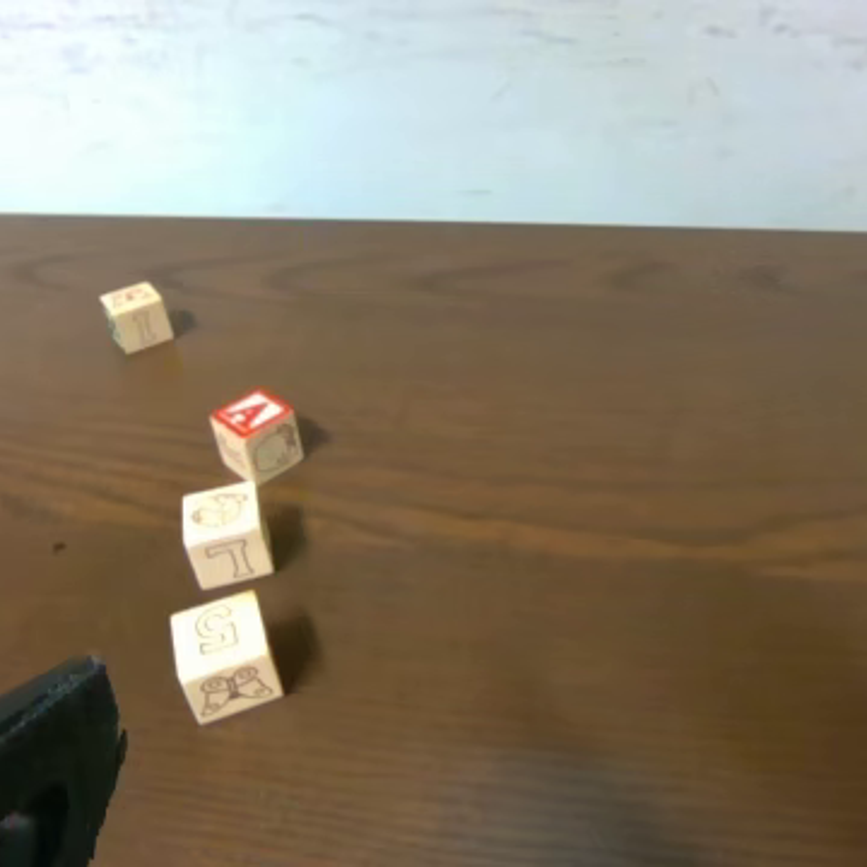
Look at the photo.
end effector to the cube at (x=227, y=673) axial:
13.3 cm
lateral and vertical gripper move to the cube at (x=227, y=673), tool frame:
left: 8.7 cm; down: 11.3 cm
